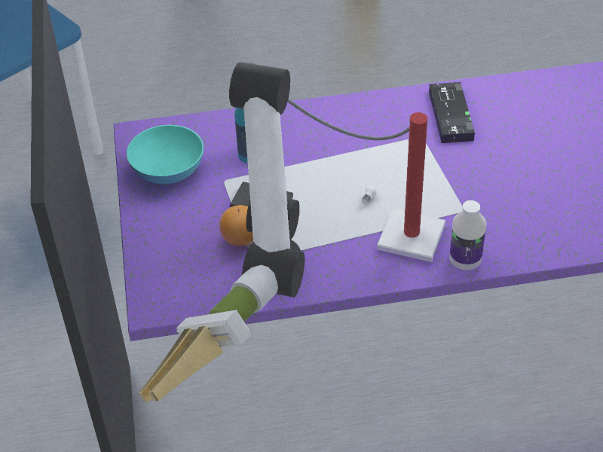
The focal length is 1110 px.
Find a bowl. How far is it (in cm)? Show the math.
Position in the image: (165, 154)
Endpoints: (127, 154), (202, 154)
Apparent size = 202 - 127 = 75 px
Actual size ≈ 14.6 cm
Depth = focal length × actual size / apparent size = 1110 × 14.6 / 75 = 216.1 cm
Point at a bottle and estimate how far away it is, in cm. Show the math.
Position in the image: (467, 236)
Endpoints: (451, 233), (484, 236)
Apparent size = √((484 - 451)² + (236 - 233)²) = 33 px
Actual size ≈ 5.7 cm
Depth = focal length × actual size / apparent size = 1110 × 5.7 / 33 = 191.7 cm
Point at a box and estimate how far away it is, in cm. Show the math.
Position in the image: (451, 112)
Endpoints: (435, 116), (467, 108)
Apparent size = √((467 - 435)² + (116 - 108)²) = 33 px
Actual size ≈ 7.0 cm
Depth = focal length × actual size / apparent size = 1110 × 7.0 / 33 = 235.5 cm
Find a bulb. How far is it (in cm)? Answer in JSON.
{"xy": [368, 194], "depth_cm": 209.3}
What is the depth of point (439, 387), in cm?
280.9
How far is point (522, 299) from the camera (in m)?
3.004
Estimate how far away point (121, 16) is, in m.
3.986
